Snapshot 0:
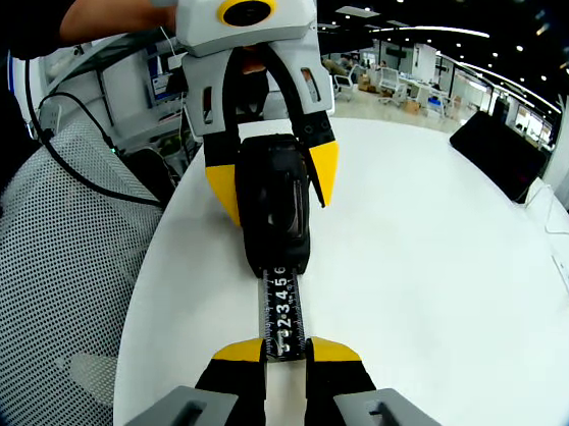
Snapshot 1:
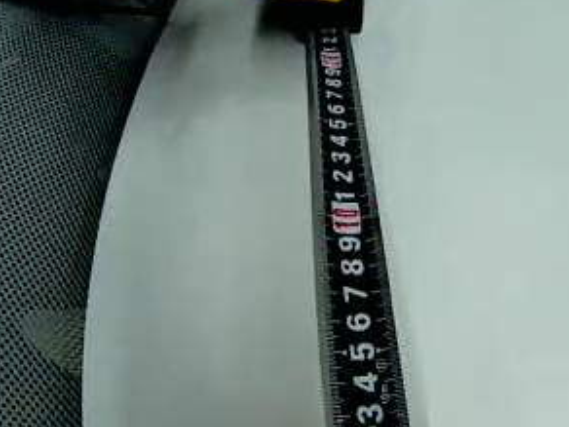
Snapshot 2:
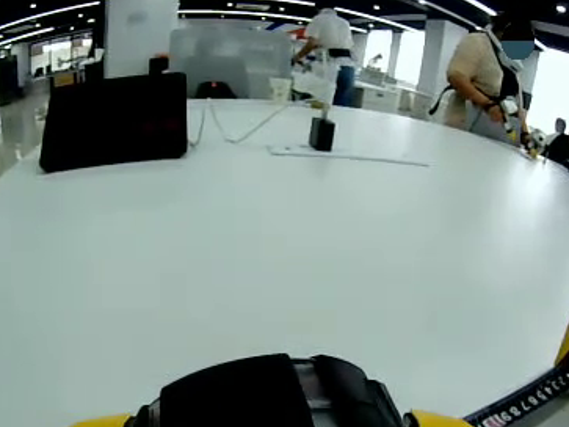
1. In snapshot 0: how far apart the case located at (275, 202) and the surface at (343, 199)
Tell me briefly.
Best guess: 11.9 cm.
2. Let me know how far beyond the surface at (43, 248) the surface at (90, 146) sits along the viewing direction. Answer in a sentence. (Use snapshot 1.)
I'd say 4.7 cm.
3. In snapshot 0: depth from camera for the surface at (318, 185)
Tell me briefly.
Close to 15.2 cm.
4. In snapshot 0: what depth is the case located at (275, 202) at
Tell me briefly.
Roughly 12.7 cm.
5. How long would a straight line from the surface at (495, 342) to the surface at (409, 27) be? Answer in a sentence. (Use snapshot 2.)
I'd say 705.5 cm.
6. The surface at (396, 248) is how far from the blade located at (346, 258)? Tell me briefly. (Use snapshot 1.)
Looks like 3.0 cm.
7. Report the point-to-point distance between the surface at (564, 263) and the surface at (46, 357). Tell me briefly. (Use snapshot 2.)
Close to 58.3 cm.
